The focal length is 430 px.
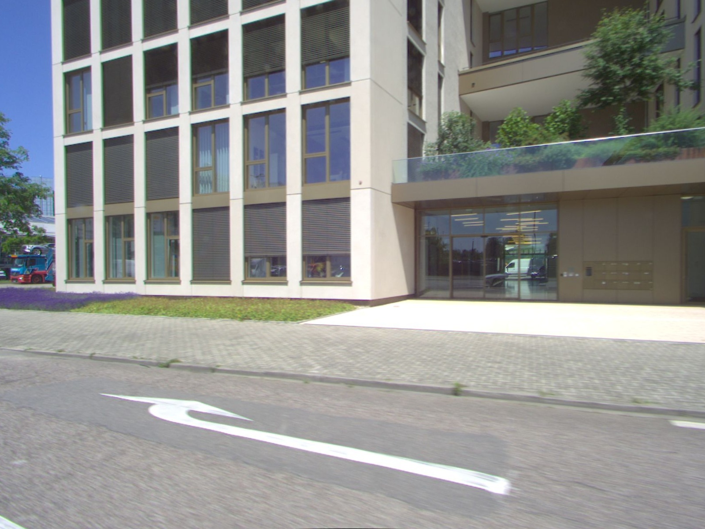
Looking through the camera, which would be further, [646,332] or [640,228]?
[640,228]

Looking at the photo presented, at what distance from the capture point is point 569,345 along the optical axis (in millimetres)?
8465

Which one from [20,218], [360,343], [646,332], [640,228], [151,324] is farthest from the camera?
[20,218]

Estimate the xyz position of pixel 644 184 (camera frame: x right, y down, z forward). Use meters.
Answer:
(9.26, -2.42, 13.87)

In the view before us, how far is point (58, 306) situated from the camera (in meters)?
15.7

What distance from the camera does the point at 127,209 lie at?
66.4 ft

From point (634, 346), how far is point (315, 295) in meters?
10.6

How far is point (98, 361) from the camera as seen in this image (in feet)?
25.6

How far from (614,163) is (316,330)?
12023mm

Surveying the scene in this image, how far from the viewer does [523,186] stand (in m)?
15.2

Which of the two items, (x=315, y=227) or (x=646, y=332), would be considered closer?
(x=646, y=332)

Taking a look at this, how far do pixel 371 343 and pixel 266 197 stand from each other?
10079mm

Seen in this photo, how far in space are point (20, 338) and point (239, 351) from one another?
232 inches

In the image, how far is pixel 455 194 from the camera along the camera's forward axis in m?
16.1

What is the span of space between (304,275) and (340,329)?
6471 millimetres

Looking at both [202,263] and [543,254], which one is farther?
[202,263]

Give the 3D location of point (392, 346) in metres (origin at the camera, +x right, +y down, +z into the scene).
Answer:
(0.78, 1.55, 8.43)

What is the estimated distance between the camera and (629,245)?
16.1 meters

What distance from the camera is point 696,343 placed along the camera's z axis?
8565 mm

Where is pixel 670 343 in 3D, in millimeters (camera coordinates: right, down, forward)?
(6317, 1501, 8643)

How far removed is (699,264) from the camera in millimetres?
18164

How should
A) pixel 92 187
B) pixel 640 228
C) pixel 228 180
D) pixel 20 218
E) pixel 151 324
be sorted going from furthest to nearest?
pixel 20 218 > pixel 92 187 > pixel 228 180 > pixel 640 228 > pixel 151 324

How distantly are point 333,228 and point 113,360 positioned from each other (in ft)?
31.5
